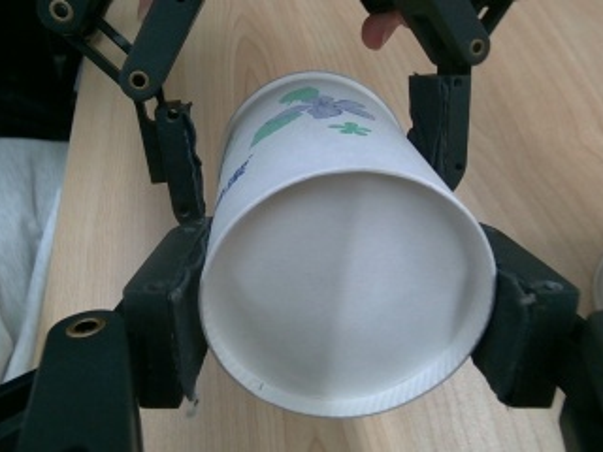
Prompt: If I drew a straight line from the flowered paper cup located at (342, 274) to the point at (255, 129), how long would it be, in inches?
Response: Just about 1.6 inches.

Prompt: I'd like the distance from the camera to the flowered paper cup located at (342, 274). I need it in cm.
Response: The camera is 7.3 centimeters from the flowered paper cup located at (342, 274).

